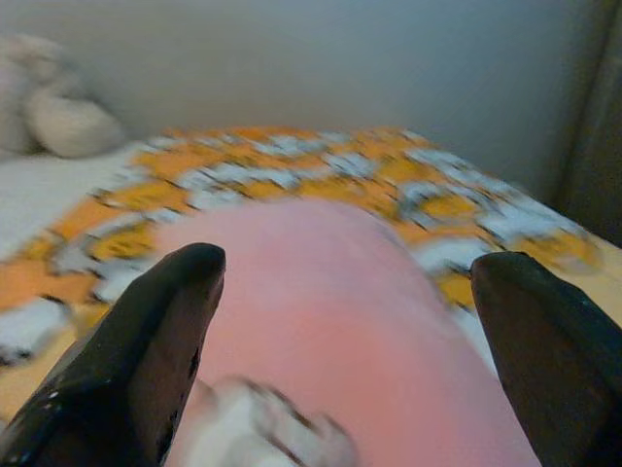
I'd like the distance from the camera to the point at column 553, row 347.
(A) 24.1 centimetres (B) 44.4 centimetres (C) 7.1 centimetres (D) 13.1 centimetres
(C) 7.1 centimetres
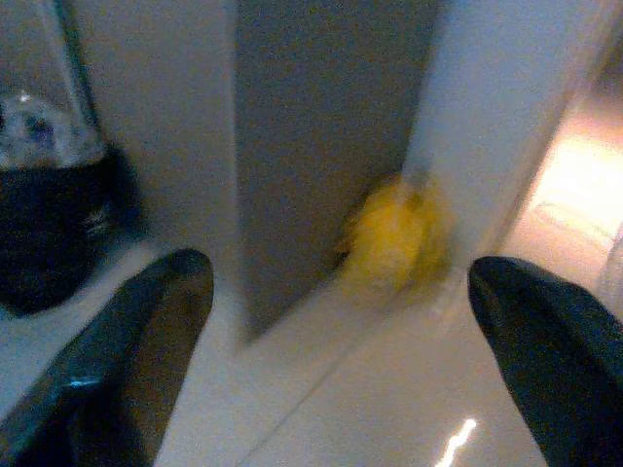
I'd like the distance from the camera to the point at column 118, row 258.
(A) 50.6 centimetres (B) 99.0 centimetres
(B) 99.0 centimetres
